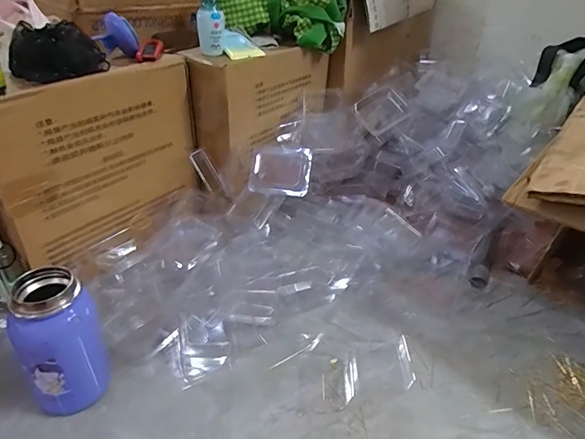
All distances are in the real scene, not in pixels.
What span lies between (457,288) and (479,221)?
14.3cm

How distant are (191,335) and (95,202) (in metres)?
0.225

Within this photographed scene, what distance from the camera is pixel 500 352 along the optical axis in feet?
1.678

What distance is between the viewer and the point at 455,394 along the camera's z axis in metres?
0.470

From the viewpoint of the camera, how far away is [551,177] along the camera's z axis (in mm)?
461

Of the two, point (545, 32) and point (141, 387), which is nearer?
point (141, 387)

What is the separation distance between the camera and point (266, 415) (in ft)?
1.438

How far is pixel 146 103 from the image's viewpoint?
1.875ft

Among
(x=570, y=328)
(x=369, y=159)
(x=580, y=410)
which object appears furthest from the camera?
(x=369, y=159)

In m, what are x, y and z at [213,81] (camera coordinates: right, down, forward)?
(-0.114, -0.201, 0.601)

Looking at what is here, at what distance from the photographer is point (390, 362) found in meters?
0.499

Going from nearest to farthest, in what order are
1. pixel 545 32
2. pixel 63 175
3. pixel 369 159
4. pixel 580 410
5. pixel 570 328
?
1. pixel 580 410
2. pixel 63 175
3. pixel 570 328
4. pixel 369 159
5. pixel 545 32

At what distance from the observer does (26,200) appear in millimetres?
483

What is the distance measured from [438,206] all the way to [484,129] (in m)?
0.192

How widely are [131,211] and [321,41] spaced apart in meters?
0.418

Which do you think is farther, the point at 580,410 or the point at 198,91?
the point at 198,91

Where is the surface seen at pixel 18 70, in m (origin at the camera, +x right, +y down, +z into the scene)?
(-0.333, -0.182, 0.503)

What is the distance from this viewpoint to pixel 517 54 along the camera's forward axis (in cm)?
90.0

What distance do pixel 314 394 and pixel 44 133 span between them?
0.420 meters

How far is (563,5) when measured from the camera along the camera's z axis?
2.690 ft

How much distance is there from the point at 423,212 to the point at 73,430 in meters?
0.558

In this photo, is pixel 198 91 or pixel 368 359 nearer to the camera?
pixel 368 359

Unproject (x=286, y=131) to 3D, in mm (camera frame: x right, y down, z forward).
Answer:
(-10, -149, 708)
